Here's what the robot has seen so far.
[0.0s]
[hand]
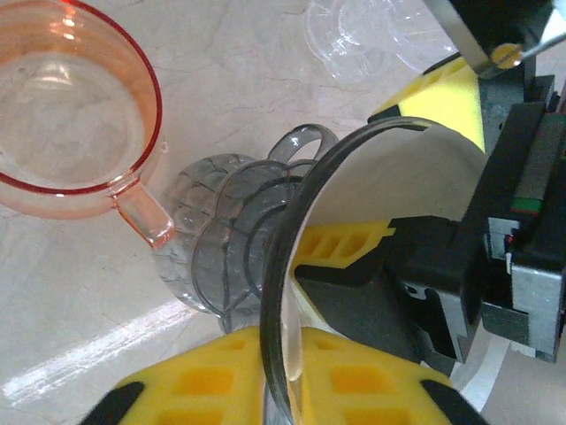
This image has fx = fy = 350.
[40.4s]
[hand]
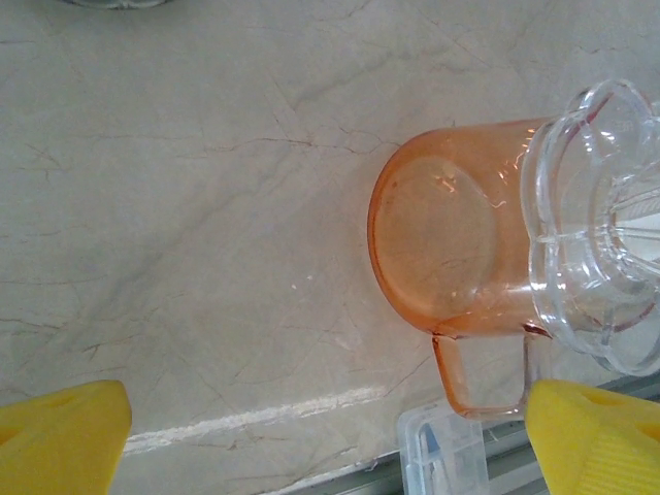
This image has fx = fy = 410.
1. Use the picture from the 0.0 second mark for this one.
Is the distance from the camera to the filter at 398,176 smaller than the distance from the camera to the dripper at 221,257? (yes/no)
Yes.
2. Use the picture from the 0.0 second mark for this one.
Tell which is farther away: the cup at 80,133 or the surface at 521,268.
The cup at 80,133.
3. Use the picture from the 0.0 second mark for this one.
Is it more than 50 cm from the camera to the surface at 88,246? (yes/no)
No.
